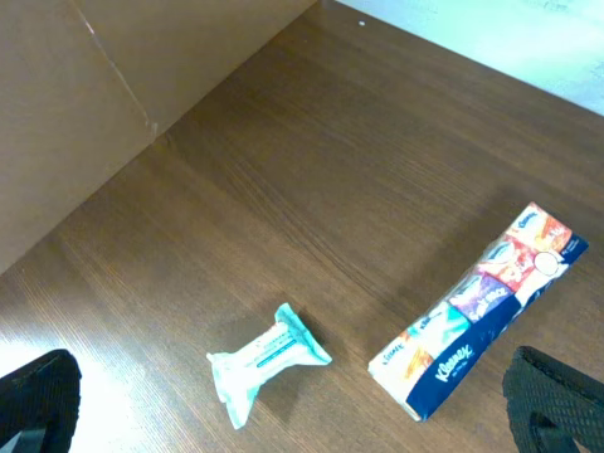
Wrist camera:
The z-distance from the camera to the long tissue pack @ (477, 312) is 0.412 metres.
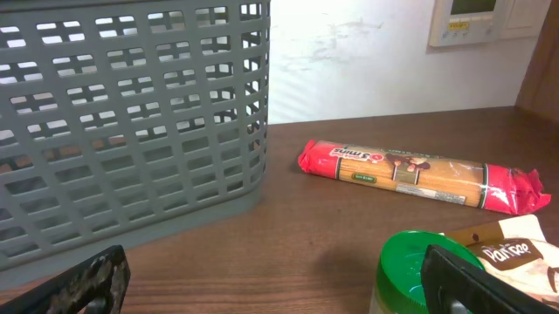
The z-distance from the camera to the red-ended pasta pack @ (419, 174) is 0.371 metres.
